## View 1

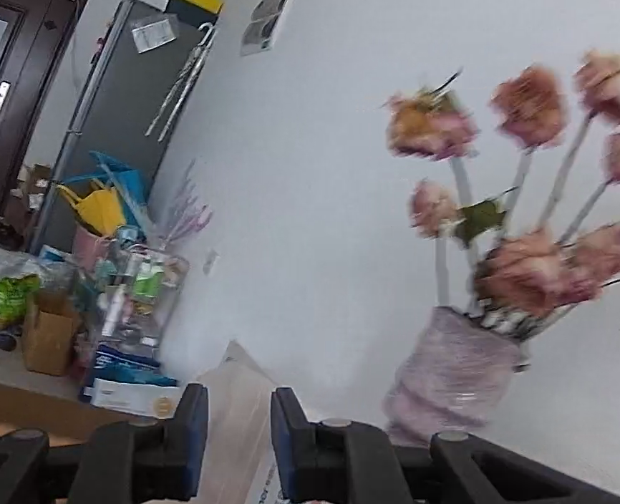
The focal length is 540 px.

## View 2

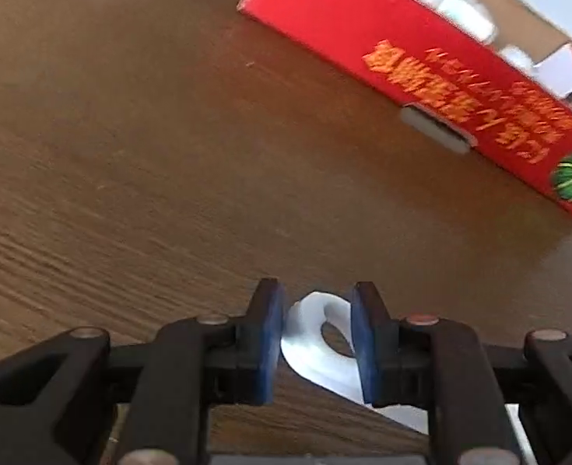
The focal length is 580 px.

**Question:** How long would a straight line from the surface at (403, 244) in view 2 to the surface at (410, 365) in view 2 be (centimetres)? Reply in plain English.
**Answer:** Close to 19.3 centimetres.

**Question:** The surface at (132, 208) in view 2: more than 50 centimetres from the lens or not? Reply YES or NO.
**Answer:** NO

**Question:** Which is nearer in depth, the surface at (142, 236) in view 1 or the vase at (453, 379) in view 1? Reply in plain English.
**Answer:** The vase at (453, 379) in view 1 sits closer.

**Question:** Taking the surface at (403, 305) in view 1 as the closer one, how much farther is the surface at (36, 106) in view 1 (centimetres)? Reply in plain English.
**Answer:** It's 287.2 centimetres deeper.

